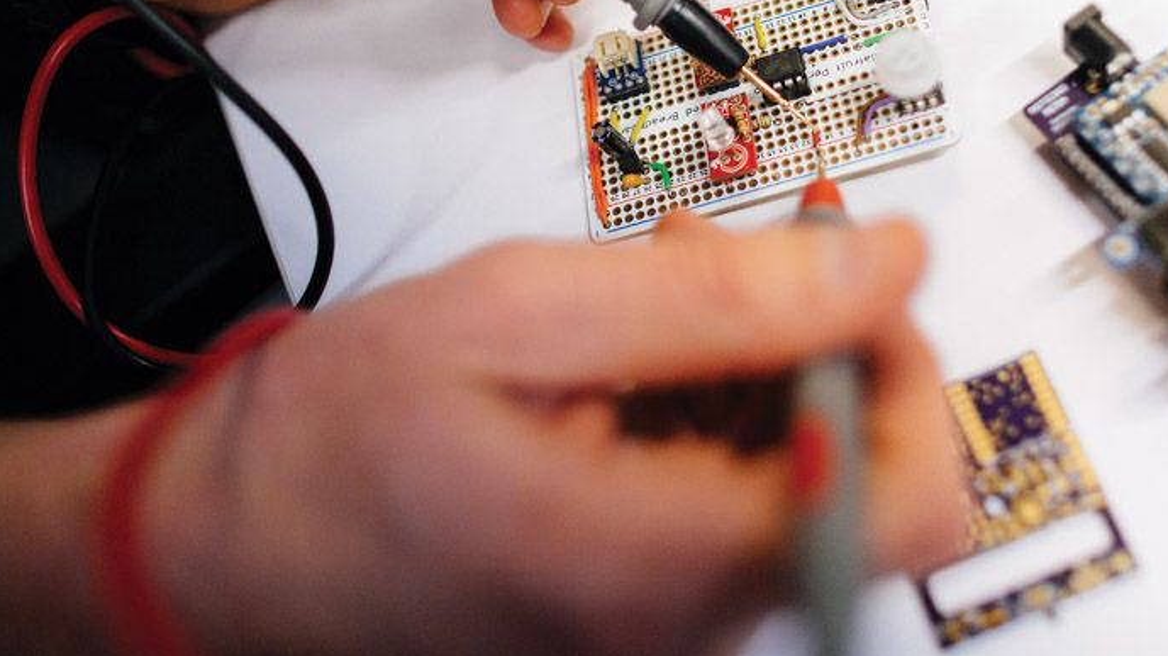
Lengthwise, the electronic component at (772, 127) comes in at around 78mm.
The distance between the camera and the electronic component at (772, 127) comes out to 224mm.
